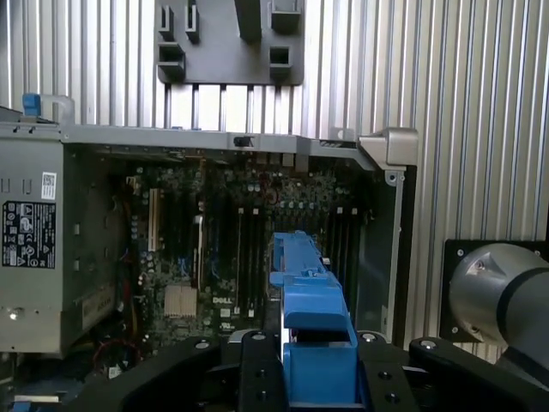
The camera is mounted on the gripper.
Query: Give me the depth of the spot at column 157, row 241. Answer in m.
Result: 0.473 m.
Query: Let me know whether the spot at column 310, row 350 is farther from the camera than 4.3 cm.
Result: Yes.
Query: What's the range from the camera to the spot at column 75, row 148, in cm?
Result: 34.1 cm.
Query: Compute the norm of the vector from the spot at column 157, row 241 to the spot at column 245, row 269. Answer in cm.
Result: 12.9 cm.
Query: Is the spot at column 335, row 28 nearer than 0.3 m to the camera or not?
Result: No.
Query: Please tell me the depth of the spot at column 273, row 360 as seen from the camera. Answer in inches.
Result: 3.9 in.
